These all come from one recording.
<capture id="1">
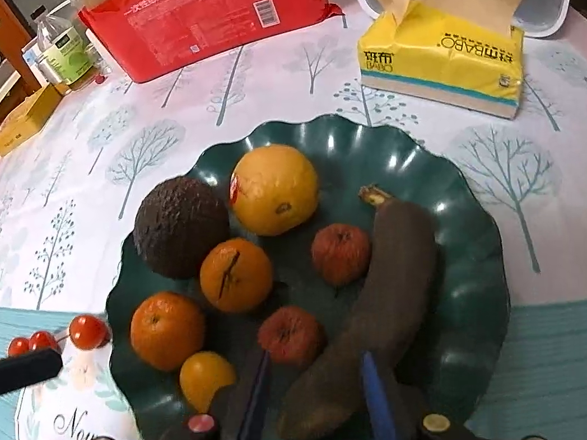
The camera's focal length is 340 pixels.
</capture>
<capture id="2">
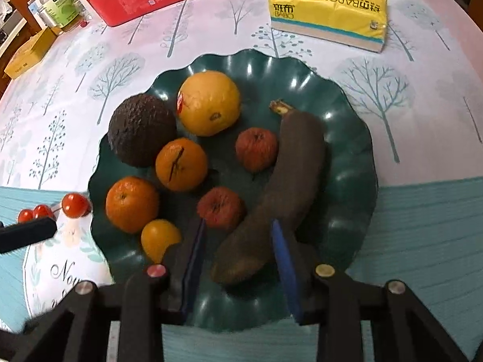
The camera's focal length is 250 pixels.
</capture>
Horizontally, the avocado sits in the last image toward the left.
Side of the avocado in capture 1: left.
